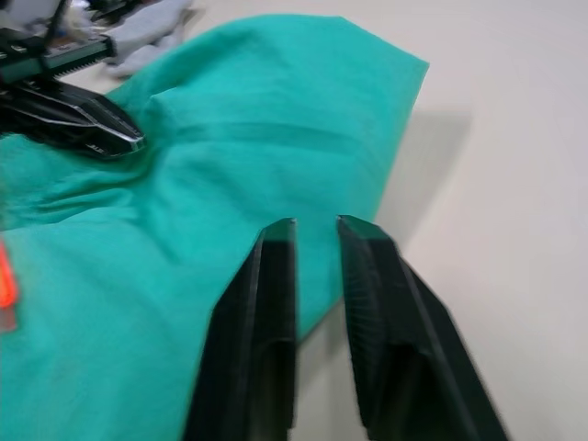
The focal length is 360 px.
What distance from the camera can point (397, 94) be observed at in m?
0.152

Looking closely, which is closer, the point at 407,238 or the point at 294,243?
the point at 294,243

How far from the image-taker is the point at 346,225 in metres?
0.090

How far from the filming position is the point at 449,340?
0.206ft

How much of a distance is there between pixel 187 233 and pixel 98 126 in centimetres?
7.8

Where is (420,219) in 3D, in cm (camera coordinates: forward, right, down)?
(14.7, 5.1, 0.1)

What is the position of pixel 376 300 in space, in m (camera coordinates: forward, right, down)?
(0.066, 0.015, 0.015)

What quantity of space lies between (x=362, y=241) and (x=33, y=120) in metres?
0.190

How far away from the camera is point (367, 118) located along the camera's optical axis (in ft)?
0.486

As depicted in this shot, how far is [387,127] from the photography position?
149 mm

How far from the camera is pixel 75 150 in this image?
0.195m

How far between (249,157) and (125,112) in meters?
0.088

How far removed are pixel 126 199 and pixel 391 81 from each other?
0.149 metres

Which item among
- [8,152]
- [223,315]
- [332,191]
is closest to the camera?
[223,315]

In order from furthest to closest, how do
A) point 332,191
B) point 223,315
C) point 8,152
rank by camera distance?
point 8,152 → point 332,191 → point 223,315

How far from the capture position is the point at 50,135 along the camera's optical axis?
18.9 cm

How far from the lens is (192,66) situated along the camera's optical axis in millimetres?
181

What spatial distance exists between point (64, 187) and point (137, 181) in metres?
0.042

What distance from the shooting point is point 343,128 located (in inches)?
5.74

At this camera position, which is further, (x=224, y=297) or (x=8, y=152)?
(x=8, y=152)

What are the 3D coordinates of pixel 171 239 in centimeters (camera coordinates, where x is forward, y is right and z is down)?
(15.9, -5.5, 1.0)

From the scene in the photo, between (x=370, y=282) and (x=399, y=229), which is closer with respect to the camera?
(x=370, y=282)

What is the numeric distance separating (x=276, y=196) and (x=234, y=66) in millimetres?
68
